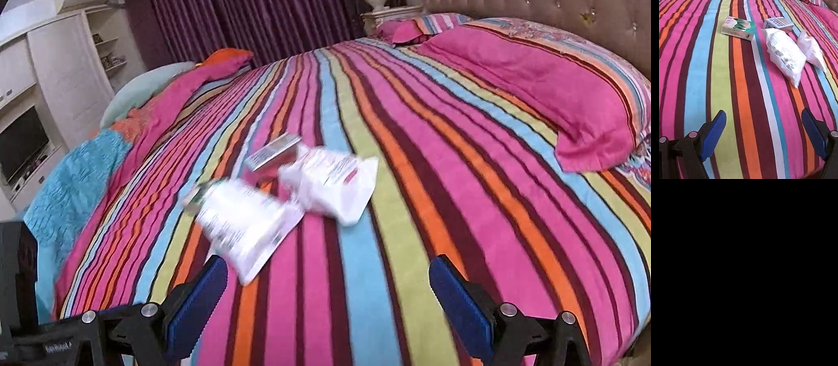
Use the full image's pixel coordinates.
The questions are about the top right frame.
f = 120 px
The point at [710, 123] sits 0.094 meters from the camera.
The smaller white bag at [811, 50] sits 0.225 meters from the camera.
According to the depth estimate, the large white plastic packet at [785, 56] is 0.179 meters from the camera.
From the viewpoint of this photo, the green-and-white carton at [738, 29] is 0.212 meters away.
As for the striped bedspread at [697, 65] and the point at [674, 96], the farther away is the striped bedspread at [697, 65].
